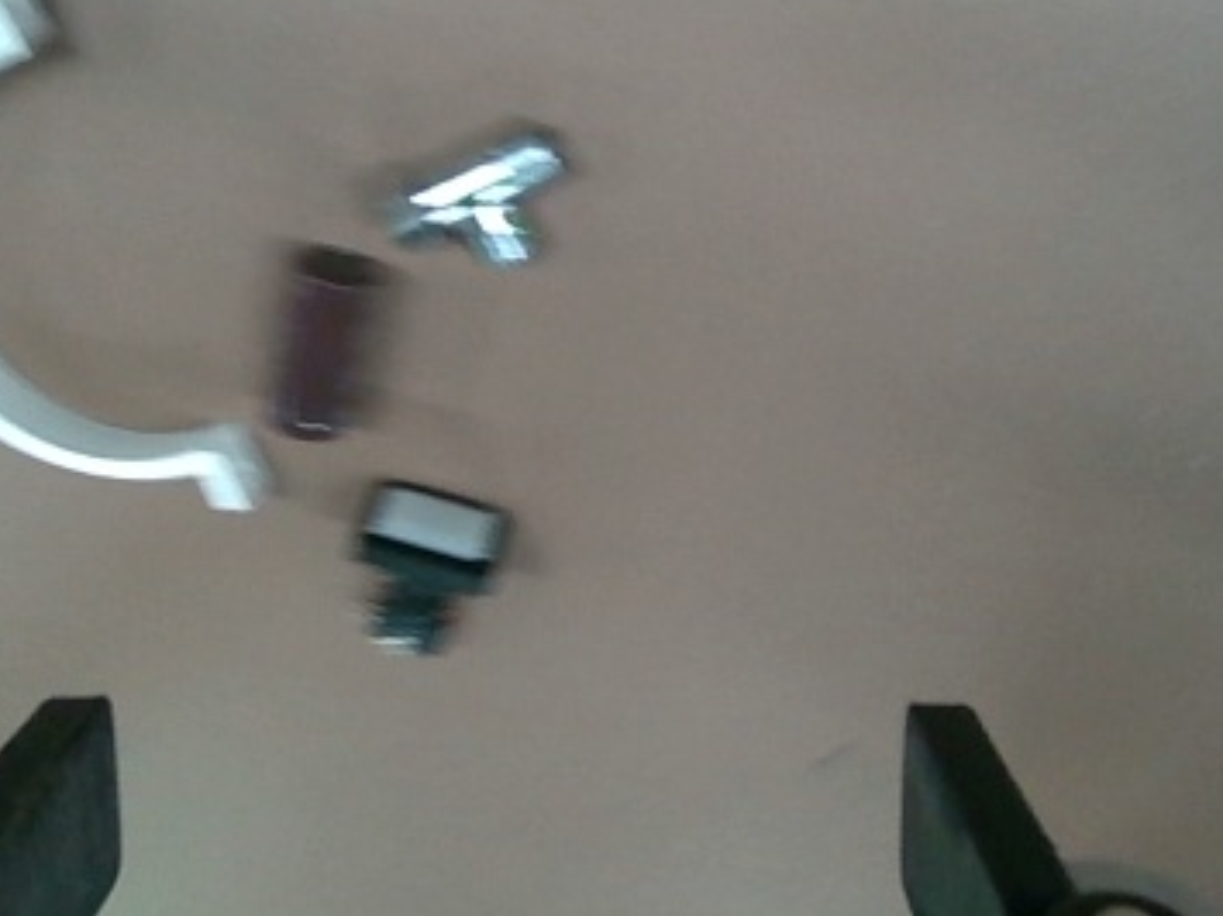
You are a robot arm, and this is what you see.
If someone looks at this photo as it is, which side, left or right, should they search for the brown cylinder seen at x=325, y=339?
left
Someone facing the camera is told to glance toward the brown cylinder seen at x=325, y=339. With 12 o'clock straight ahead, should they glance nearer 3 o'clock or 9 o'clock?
3 o'clock
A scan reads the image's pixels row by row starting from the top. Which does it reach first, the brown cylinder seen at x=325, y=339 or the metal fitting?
the metal fitting
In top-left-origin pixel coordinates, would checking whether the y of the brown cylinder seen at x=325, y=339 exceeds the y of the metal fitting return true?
yes
